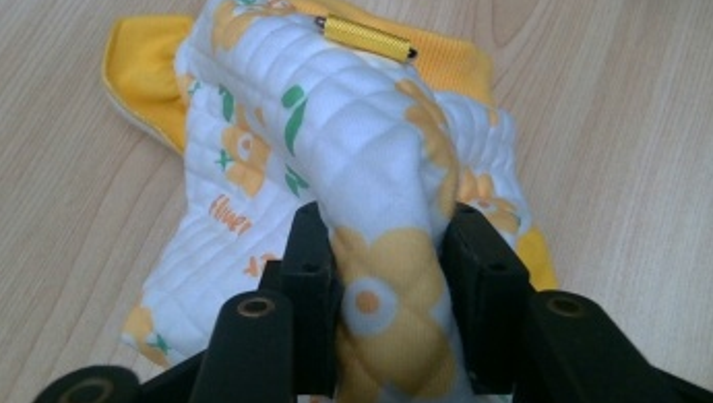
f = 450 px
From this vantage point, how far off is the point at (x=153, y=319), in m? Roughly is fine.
Roughly 0.13 m

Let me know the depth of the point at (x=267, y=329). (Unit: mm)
Roughly 65 mm

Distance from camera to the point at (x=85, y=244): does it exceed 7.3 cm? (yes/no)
Yes

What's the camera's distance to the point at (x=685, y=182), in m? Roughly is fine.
Roughly 0.20 m

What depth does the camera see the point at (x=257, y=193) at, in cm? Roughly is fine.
Roughly 14 cm

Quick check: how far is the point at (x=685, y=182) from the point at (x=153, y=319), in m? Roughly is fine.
Roughly 0.22 m

